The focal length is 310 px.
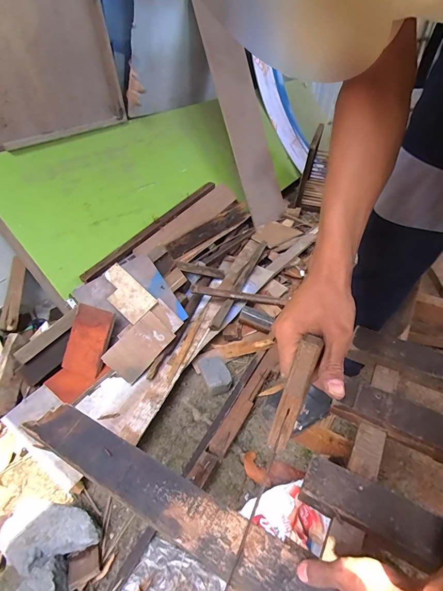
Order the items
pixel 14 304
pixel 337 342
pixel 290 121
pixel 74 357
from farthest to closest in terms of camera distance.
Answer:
pixel 290 121, pixel 14 304, pixel 74 357, pixel 337 342

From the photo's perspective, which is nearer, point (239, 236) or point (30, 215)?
point (30, 215)

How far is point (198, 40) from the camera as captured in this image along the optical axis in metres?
1.510

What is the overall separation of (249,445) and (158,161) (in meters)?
1.130

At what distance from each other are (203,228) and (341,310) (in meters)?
1.095

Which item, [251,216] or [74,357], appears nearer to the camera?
[74,357]

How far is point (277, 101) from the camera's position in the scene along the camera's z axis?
1982 millimetres

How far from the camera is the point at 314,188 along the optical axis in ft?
6.187

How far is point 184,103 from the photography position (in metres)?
1.536

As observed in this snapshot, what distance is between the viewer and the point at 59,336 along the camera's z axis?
876 mm

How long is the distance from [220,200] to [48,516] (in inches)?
49.85

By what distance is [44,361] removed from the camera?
859 millimetres

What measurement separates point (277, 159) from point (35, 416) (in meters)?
1.877

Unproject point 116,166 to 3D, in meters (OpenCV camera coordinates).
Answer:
(-0.388, -0.476, 1.151)

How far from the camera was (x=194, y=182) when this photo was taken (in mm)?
1414

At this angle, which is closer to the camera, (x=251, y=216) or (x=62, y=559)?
(x=62, y=559)

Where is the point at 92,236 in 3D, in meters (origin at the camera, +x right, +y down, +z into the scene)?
(-0.442, -0.200, 1.065)

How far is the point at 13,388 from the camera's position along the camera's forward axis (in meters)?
0.833

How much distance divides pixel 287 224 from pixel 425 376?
3.903ft

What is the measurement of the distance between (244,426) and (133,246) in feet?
2.296

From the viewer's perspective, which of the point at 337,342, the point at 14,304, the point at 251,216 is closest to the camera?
the point at 337,342

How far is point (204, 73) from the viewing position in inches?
62.90

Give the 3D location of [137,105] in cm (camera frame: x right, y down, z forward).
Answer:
(-34.2, -77.7, 127.3)
